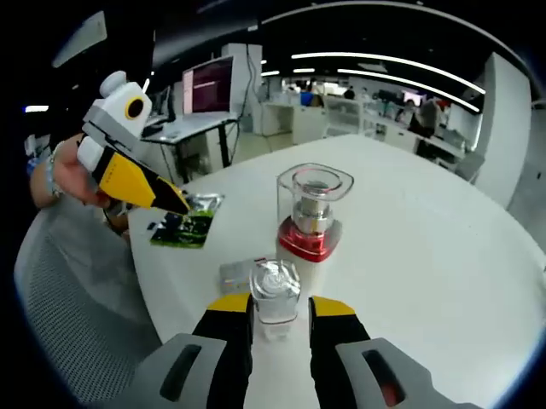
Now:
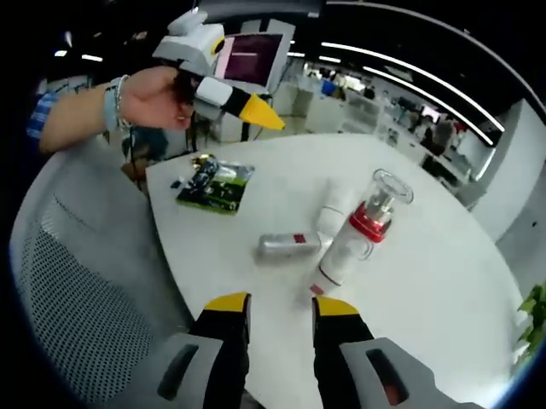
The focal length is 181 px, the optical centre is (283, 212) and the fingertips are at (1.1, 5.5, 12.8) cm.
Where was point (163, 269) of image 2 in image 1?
[142, 311]
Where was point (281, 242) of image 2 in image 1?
[240, 270]
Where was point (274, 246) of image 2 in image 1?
[232, 276]
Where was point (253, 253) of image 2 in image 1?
[219, 284]
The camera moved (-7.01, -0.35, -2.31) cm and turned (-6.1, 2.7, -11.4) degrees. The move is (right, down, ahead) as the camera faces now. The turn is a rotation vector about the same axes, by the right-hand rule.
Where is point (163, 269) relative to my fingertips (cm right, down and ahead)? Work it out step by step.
In image 1: (142, 311)
Lens distortion: too large to triangulate
Estimated depth ≈ 19.8 cm
Right of the camera ≈ -16.4 cm
Down from the camera ≈ 7.8 cm
Offset = (right, down, depth) − fingertips = (-16.4, 7.8, 19.8) − (1.1, 5.5, 12.8) = (-17.5, 2.3, 7.0) cm
Between the fingers? no
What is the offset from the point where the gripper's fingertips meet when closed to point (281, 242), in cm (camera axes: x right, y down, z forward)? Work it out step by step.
In image 1: (240, 270)
Lens distortion: small
With the camera's turn undone = (240, 270) rotated by (6.1, -2.7, 11.4) degrees = (223, 240)
Disparity in x = 223 − 281 = -58 px
Pixels from centre = 223 − 283 = -60 px
Depth = (focal length × move right − pixels from centre × move ahead) / disparity = (181 × (-7.01) − (-60) × (-2.31)) / (-58) = (-1268.81 − 138.6) / (-58) = -1407.41 / (-58) = 24.3 cm
Right of the camera = (x − centre x) × depth / focal length = (281 − 283) × 24.3 / 181 = -0.3 cm
Down from the camera = (y − centre y) × depth / focal length = (242 − 212) × 24.3 / 181 = 4.0 cm
Offset = (right, down, depth) − fingertips = (-0.3, 4.0, 24.3) − (1.1, 5.5, 12.8) = (-1.4, -1.5, 11.5) cm
Between the fingers? no
